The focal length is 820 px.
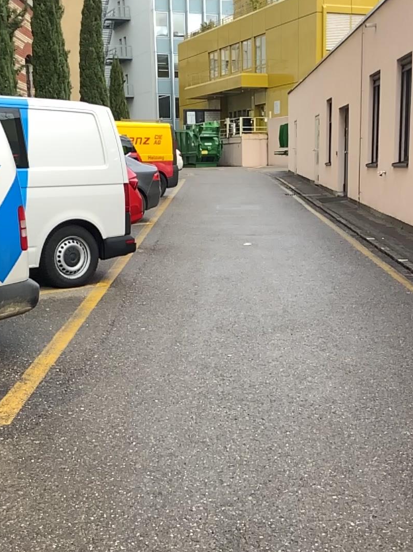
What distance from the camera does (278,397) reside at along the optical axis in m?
4.76

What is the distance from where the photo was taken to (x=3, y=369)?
4995mm

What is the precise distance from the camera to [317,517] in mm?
3344

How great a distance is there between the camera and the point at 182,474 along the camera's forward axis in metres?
3.76

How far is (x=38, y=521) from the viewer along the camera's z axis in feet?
10.8

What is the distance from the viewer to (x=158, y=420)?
4.41 m

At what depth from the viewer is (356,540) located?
3.14 meters

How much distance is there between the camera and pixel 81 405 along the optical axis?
465cm
